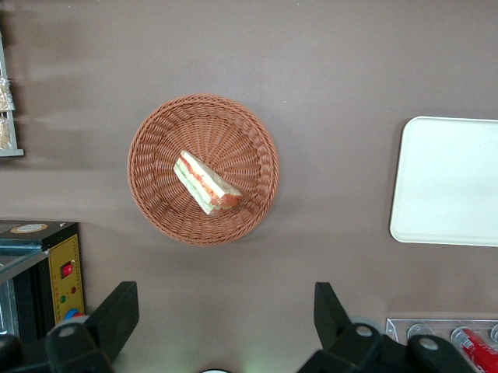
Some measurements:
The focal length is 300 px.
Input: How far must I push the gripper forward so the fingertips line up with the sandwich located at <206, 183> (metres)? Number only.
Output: 0.384
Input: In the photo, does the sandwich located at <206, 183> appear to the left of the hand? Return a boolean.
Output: True
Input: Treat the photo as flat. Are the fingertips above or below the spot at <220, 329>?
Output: Above
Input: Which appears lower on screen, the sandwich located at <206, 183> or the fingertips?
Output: The fingertips
